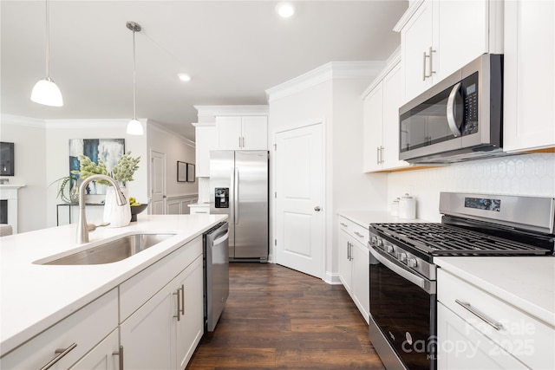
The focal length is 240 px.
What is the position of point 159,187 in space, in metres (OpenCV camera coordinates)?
(-2.92, 0.06, 5.88)

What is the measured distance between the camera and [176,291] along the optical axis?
133 cm

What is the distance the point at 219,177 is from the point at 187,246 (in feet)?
8.08

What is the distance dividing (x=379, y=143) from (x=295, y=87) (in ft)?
5.13

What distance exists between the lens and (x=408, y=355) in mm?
1182

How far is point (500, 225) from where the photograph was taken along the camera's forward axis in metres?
1.27

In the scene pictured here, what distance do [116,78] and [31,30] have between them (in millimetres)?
1062

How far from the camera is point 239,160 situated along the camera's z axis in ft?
12.7

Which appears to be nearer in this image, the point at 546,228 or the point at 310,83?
the point at 546,228

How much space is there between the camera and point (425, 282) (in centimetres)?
104

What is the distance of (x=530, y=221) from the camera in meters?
1.12

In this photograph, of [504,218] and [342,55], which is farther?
[342,55]

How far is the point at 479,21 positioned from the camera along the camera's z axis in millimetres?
1098

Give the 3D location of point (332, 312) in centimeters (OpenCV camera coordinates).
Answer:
(52, 120, 225)

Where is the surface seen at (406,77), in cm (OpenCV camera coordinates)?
(95, -79, 175)

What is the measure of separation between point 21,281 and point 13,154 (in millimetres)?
6197

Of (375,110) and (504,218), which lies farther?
(375,110)

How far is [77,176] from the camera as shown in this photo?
5.42 meters

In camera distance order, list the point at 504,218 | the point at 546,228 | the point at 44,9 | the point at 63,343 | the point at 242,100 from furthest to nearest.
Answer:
the point at 242,100, the point at 44,9, the point at 504,218, the point at 546,228, the point at 63,343

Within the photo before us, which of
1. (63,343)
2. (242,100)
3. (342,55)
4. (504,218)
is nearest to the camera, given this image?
(63,343)

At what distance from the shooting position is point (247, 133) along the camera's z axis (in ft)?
13.5

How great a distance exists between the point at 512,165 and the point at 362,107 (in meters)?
1.92

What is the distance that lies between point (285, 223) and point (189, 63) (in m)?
2.48
